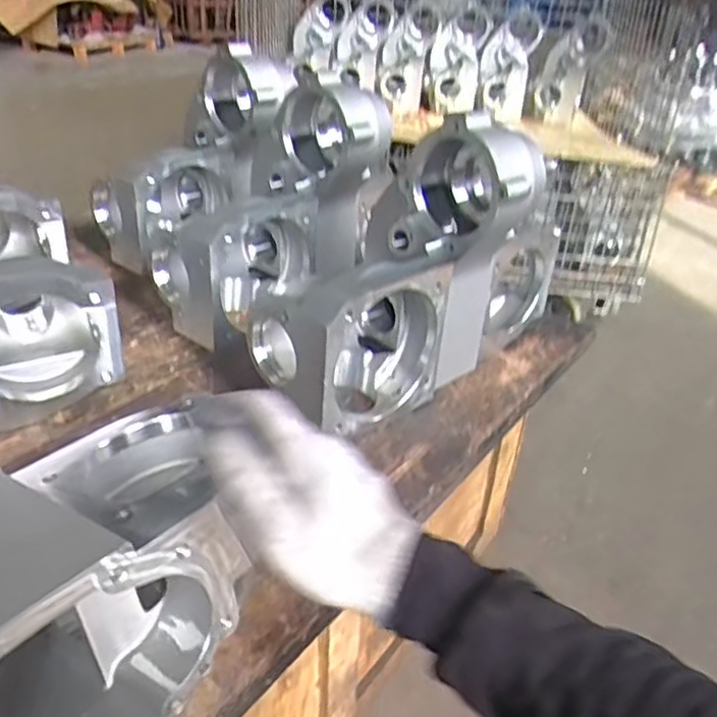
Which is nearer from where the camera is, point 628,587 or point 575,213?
point 628,587

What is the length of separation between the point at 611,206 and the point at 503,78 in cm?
84.6

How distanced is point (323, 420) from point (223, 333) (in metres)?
0.243

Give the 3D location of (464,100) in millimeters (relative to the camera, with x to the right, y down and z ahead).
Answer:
(399, -968, 2505)

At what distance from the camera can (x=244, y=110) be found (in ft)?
3.702

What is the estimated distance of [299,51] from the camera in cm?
257.8

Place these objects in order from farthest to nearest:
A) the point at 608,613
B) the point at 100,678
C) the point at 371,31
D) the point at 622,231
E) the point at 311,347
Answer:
the point at 371,31
the point at 622,231
the point at 608,613
the point at 311,347
the point at 100,678

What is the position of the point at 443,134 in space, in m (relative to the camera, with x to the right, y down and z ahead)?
(0.094, -0.247, 0.738)

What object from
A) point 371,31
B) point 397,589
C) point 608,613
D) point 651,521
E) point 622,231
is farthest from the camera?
point 371,31

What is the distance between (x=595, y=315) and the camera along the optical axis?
2.049 meters

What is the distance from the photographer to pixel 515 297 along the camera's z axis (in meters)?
1.006

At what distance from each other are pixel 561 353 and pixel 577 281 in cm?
111.0

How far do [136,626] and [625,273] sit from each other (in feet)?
6.240

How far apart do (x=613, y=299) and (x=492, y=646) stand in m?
1.882

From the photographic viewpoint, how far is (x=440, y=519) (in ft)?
3.791

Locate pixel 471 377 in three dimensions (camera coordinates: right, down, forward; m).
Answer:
(0.151, 0.025, 0.899)

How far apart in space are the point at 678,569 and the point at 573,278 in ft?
2.926

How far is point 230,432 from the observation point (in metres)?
0.363

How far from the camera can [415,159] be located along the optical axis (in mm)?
776

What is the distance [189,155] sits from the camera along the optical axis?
3.496 ft

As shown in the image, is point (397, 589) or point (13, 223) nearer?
point (397, 589)

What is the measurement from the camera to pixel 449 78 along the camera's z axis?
8.219 ft

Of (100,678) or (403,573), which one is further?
(100,678)
